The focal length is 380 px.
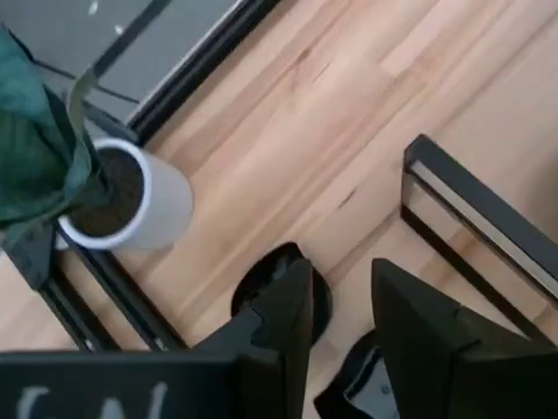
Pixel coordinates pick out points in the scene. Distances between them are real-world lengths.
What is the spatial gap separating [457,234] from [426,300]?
0.28 metres

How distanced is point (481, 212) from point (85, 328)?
0.37m

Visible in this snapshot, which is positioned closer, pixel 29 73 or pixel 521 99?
pixel 521 99

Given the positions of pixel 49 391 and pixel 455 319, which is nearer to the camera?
pixel 49 391

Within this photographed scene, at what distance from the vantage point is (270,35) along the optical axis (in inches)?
15.85

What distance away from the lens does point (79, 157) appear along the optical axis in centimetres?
22.7

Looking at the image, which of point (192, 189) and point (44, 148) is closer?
point (44, 148)

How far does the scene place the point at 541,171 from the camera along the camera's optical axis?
0.579 ft

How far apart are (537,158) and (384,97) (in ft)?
0.66

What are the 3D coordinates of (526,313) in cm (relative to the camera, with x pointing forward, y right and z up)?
(29.4, 20.5, -8.7)

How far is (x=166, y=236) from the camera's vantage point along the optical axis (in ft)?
1.22

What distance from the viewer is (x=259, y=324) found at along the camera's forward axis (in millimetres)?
68

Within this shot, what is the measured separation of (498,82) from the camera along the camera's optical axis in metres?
0.19

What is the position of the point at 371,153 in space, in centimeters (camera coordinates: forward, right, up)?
(35.2, 8.8, 5.3)

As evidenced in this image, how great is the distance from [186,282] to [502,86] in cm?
31.3

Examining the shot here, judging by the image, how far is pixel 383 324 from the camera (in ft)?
0.30

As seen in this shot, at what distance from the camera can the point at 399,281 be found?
8.5cm

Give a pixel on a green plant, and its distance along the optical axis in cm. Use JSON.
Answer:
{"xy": [121, 210], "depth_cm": 32.9}
